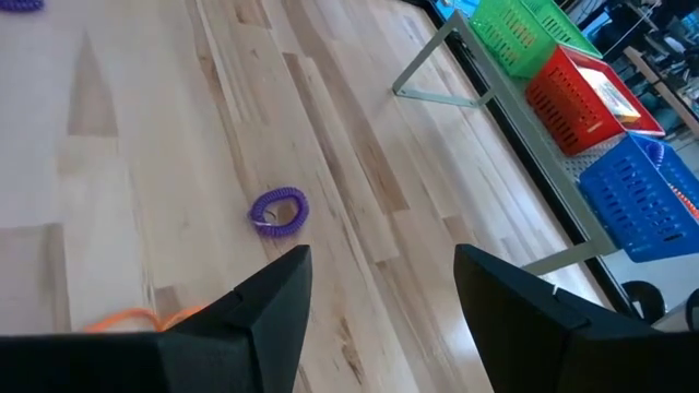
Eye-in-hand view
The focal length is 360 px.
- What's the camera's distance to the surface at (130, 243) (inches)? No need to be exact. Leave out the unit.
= 9
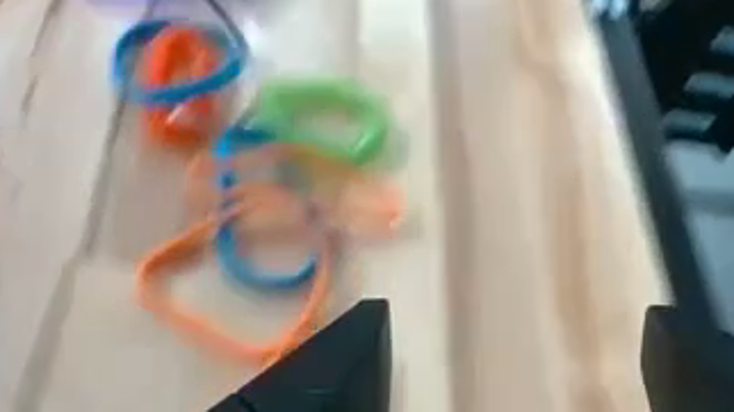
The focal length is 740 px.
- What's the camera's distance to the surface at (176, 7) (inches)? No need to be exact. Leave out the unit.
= 14
